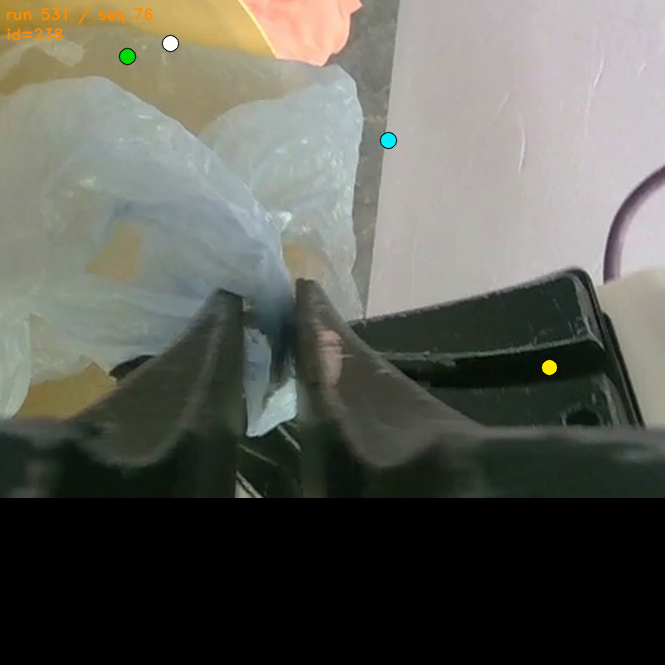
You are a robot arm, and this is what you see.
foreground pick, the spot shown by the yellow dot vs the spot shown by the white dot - The spot shown by the yellow dot.
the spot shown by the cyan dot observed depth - 913 millimeters.
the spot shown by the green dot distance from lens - 256 millimeters.
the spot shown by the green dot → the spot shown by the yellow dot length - 185 millimeters.
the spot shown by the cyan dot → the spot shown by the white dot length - 673 millimeters.
